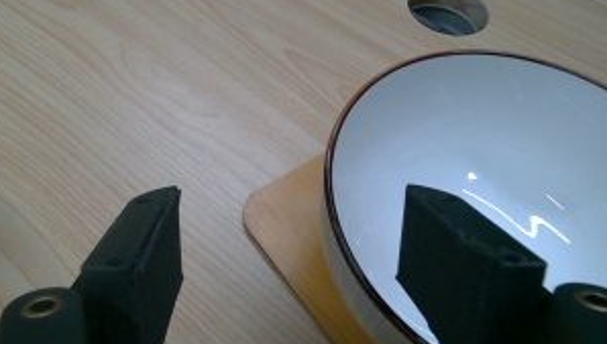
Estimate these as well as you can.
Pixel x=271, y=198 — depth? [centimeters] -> 19.8
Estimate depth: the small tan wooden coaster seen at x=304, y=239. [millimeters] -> 189
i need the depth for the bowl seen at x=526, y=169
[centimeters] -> 17.1
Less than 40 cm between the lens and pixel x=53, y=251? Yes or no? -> yes
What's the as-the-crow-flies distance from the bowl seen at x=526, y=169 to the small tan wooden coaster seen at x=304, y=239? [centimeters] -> 8.8
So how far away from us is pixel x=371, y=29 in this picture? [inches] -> 10.7
